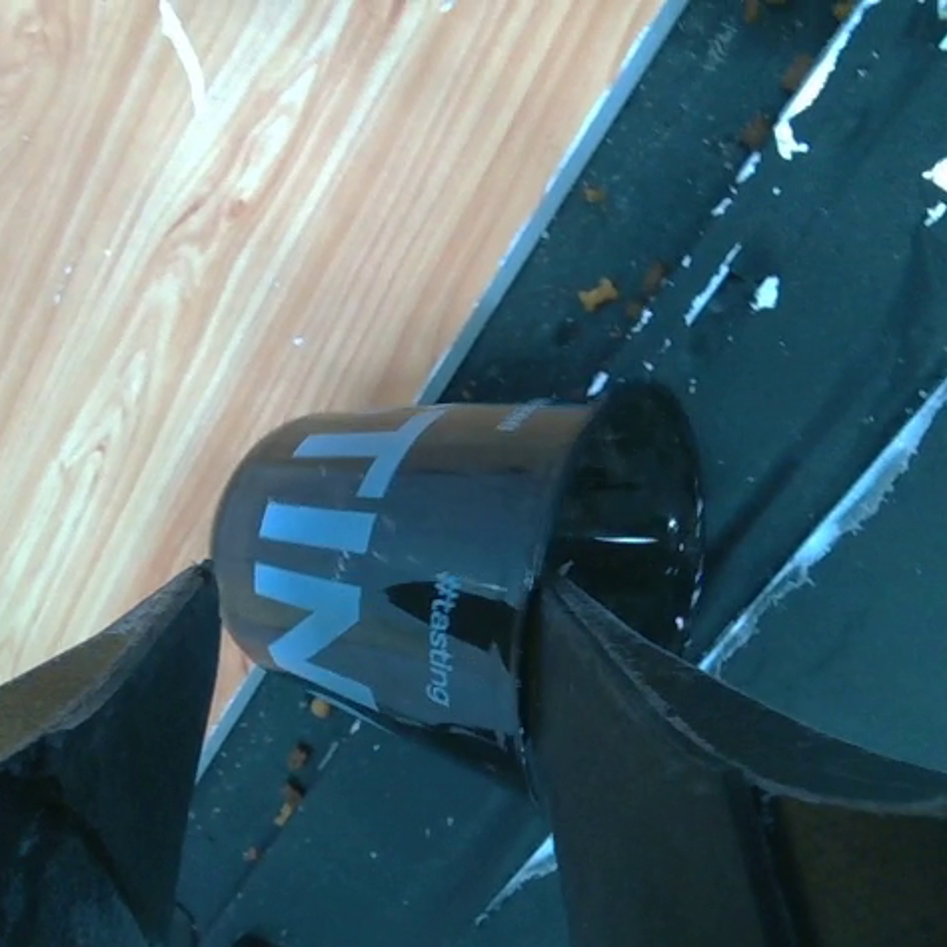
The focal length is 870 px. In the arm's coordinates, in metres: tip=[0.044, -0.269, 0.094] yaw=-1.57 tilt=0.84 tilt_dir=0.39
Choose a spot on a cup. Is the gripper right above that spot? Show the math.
Cup: at (402, 514)
Where the gripper would land: (382, 582)
Error right in the image ≈ 0.002 m
Error up in the image ≈ 0.012 m
Image right, in the arm's axes = (cos(yaw), sin(yaw)) = (cos(-1.57), sin(-1.57)) = (0.001, -1.000)
Image up, in the arm's axes = (-sin(yaw), cos(yaw)) = (1.000, 0.001)
Move = error right · image right + error up · image up = 0.002 · (0.001, -1.000) + 0.012 · (1.000, 0.001) = (0.012, -0.002) m
Goal = tip + move = (0.044, -0.269) + (0.012, -0.002) = (0.056, -0.271) m
Distance to move = √(0.012² + (-0.002)²) = 0.012 m
Lined up (within 0.02 m)? 0.012 < 0.02, so yes
